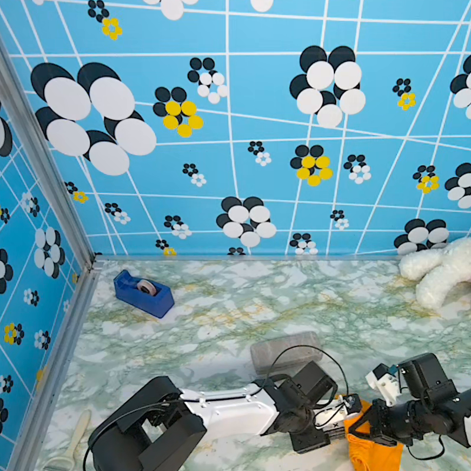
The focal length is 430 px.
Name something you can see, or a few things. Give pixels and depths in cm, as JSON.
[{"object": "blue tape dispenser", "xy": [154, 299], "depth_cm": 106.4}]
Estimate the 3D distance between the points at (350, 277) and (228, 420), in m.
0.722
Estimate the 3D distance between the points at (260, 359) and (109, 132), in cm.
61.6
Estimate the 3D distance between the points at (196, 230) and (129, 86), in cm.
39.8
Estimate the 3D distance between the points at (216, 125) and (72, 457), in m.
0.766
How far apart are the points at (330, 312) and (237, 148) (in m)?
0.462
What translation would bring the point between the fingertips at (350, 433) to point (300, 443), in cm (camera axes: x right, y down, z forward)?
-10.0, 0.8, -3.4
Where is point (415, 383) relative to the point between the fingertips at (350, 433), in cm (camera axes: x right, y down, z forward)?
8.6, -12.0, -12.1
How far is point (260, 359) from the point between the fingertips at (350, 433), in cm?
25.8
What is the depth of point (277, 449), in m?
0.888
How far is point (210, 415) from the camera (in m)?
0.528
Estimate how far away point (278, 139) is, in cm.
100.7
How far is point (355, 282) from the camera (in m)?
1.173
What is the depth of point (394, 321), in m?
1.092
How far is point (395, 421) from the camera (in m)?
0.753
